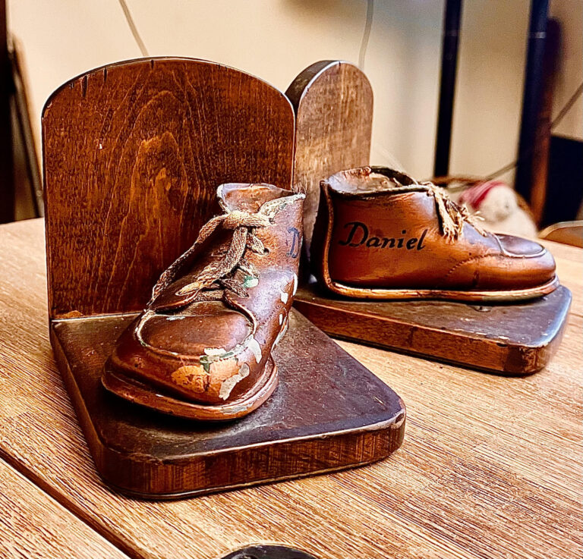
What is the depth value of the wooden bookend base near column 242, row 447?
Answer: About 17.7 in.
Give the depth of the copper-colored baby shoe near column 416, row 244 relative to the camera.
Answer: About 23.1 in.
Estimate how far from the lens the wooden bookend near column 137, row 231 is.
Answer: About 22.0 in.
Distance from the wooden bookend near column 137, row 231 to the copper-colored baby shoe near column 416, row 244?
Answer: About 5.6 in.
